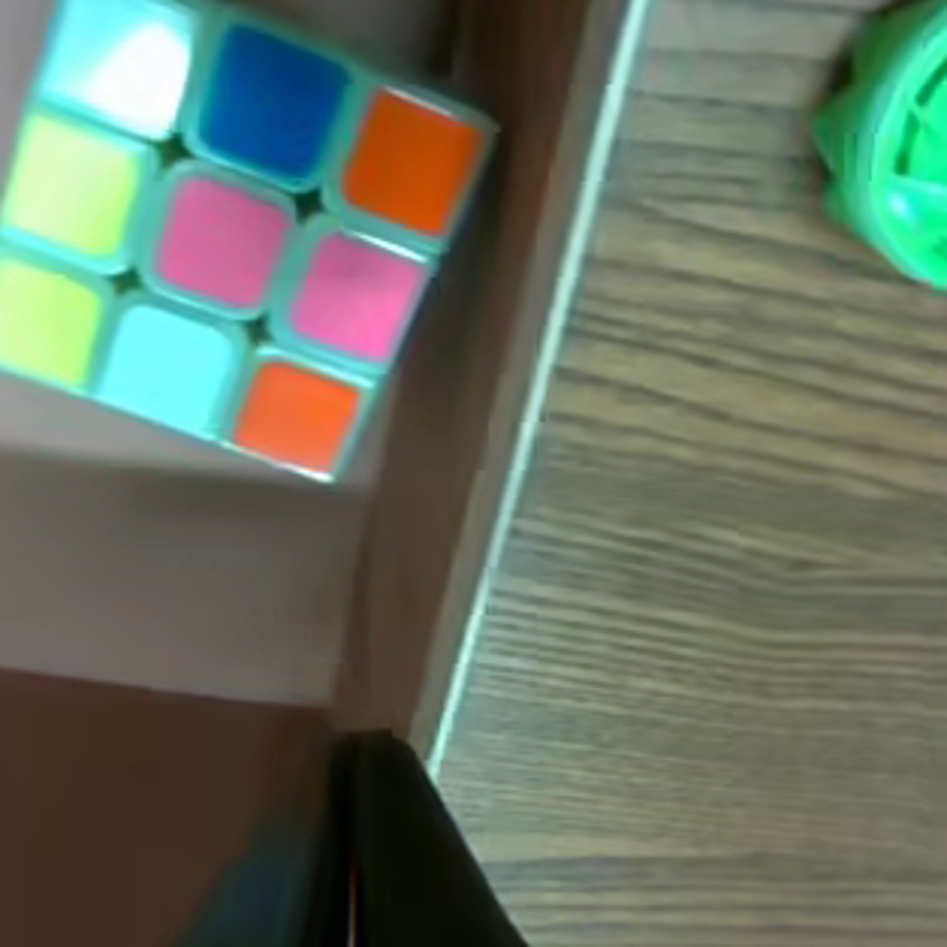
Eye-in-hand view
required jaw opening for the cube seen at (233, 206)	56 mm
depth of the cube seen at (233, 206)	127 mm
